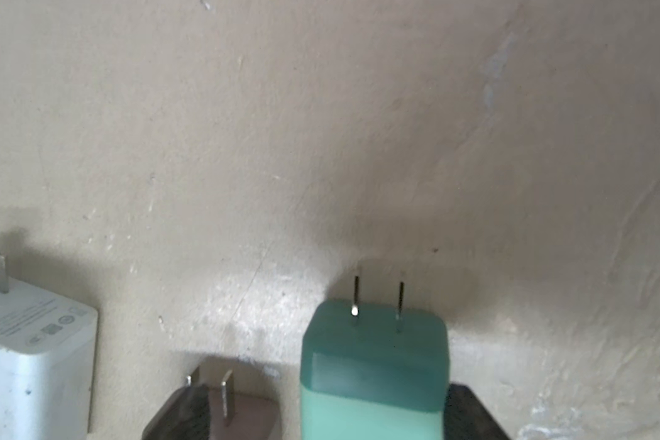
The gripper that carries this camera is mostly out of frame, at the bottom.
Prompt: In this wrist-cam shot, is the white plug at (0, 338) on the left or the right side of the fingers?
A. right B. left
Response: B

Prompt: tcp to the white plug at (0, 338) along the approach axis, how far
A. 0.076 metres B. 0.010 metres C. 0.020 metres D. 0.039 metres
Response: D

